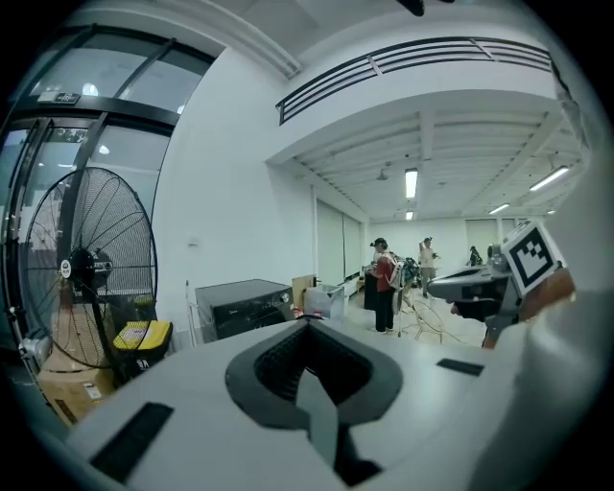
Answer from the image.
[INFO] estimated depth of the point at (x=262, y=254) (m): 1.80
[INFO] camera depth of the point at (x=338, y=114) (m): 1.13
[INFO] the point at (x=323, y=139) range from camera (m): 1.45
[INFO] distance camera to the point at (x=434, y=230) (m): 4.29
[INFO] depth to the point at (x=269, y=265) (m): 1.87
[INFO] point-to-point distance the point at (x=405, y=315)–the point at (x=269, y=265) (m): 3.09
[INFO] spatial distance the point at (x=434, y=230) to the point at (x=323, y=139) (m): 5.39
